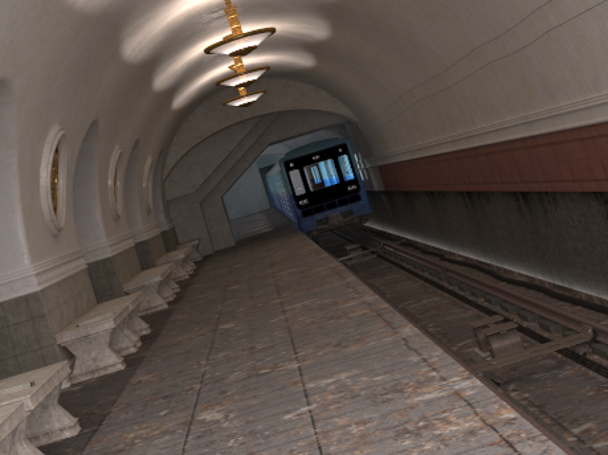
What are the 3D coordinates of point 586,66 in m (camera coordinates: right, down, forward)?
(2.59, -1.49, 11.10)

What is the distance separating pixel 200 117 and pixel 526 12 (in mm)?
18703

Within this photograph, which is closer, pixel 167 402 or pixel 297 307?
pixel 167 402

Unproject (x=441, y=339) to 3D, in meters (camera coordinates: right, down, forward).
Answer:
(1.69, 1.37, 15.09)

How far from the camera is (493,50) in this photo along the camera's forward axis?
45.6 feet

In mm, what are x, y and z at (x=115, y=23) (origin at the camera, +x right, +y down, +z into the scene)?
(-2153, -2347, 13256)

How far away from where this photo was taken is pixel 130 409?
8.90 m

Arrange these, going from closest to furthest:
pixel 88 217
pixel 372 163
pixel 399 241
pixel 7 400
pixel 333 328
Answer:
pixel 7 400 < pixel 333 328 < pixel 88 217 < pixel 399 241 < pixel 372 163

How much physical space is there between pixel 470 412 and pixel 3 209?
670 cm

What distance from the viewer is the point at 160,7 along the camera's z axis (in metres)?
14.6

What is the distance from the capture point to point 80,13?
1138 cm

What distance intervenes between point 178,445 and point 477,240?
14.0 metres

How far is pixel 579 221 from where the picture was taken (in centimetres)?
1368

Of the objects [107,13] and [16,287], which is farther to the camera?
[107,13]

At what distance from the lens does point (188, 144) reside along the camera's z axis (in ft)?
98.0

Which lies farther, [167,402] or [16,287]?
[16,287]

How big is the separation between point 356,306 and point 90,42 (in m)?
4.30

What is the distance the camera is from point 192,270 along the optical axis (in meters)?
25.2

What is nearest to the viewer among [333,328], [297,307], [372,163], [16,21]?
[16,21]

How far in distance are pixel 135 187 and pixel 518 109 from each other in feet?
35.4

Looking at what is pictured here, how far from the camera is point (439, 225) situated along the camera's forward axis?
24334 millimetres

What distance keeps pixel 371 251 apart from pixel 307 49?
8760mm

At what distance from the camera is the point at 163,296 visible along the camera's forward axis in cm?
1877
